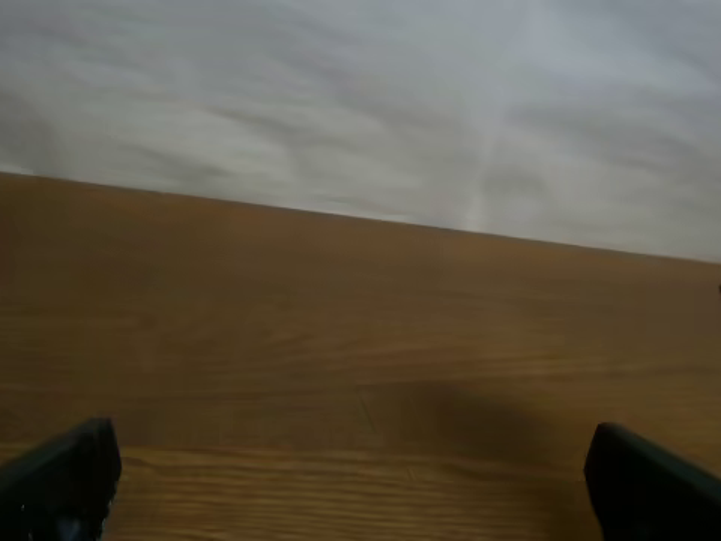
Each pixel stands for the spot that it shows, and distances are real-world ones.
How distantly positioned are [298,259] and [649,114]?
48.7cm

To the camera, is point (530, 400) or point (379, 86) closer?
point (530, 400)

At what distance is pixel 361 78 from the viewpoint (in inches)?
22.41

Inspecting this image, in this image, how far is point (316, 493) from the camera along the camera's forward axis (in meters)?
0.283

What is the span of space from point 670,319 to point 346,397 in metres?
0.422

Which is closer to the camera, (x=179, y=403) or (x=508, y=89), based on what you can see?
(x=179, y=403)

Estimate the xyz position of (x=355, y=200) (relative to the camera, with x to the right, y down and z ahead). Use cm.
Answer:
(-0.7, -9.2, 64.5)

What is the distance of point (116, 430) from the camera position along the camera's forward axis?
0.295 metres

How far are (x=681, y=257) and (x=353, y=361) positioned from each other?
0.615 metres

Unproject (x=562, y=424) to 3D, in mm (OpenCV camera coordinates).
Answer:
(155, 118, 376)

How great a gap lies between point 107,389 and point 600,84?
0.624m

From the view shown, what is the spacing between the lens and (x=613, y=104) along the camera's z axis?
0.617 meters

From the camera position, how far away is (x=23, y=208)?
0.510 meters

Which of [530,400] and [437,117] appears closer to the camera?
[530,400]

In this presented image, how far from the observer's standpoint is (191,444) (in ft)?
0.976

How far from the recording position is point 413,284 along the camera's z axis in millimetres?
522

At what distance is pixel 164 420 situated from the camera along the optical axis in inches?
12.14

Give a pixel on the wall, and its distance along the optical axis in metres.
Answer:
(326,90), 0.572 metres
